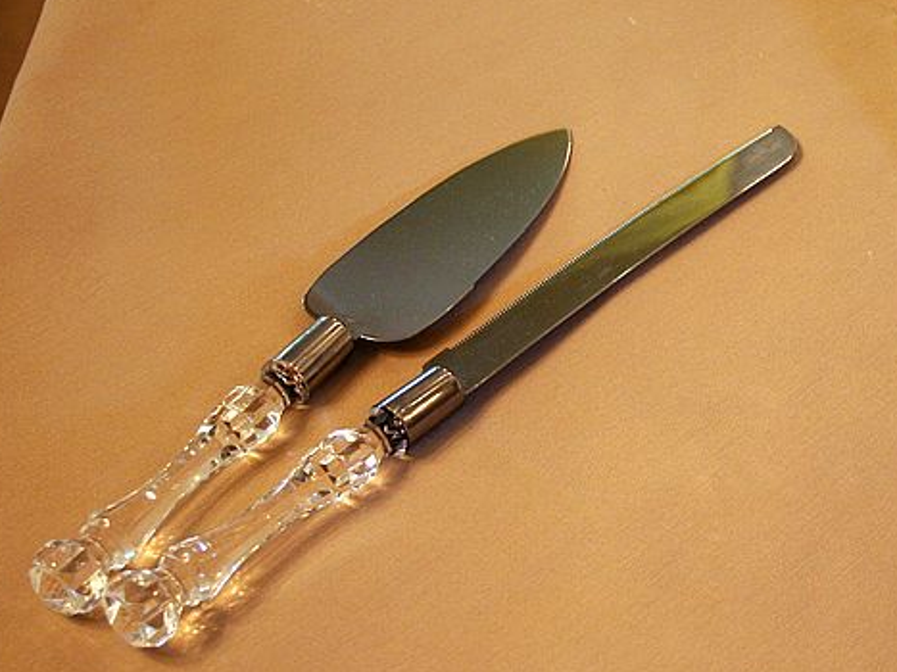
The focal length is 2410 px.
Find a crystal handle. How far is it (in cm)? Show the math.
Location: (237, 538)
Edge pixels: (112, 626), (381, 436)
Size in the image = sqrt((381 - 112)^2 + (626 - 436)^2) = 329 px
Physical size: about 10.8 cm
Depth = focal length * physical size / size in the image = 2410 * 10.8 / 329 = 79.1 cm
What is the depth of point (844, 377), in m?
0.856
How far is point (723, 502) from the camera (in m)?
0.819
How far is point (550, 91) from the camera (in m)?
0.942
